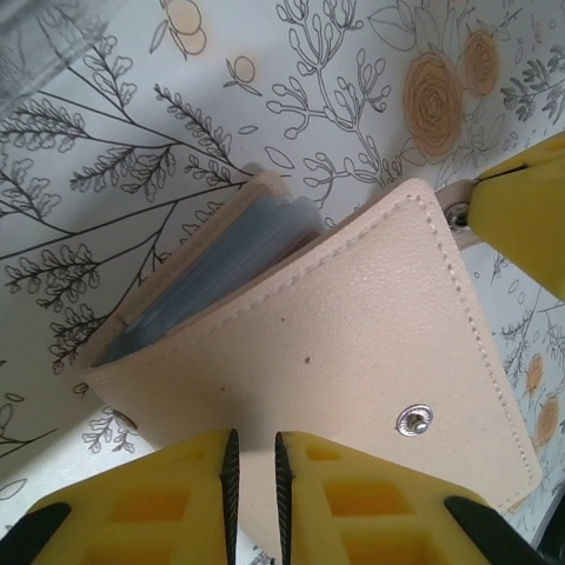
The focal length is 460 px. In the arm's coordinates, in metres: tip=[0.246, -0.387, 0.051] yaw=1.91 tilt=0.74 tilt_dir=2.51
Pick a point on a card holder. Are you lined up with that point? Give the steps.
Card holder: pixel (364, 328)
Where the gripper would land if lowered vertically: (251, 447)
Offset right in the picture ≈ 0.018 m
Offset up in the picture ≈ 0.024 m
Picture right, in the arm's axes = (cos(yaw), sin(yaw)) = (cos(1.91), sin(1.91)) = (-0.333, 0.943)
Picture up, in the arm's axes = (-sin(yaw), cos(yaw)) = (-0.943, -0.333)
Move = offset right × picture right + offset up × picture up = 0.018 × (-0.333, 0.943) + 0.024 × (-0.943, -0.333) = (-0.029, 0.009) m
Goal = tip + move = (0.246, -0.387) + (-0.029, 0.009) = (0.217, -0.378) m
Length of the move = √((-0.029)² + 0.009²) = 0.030 m
Lined up (within 0.02 m)? 0.030 ≥ 0.02, so no
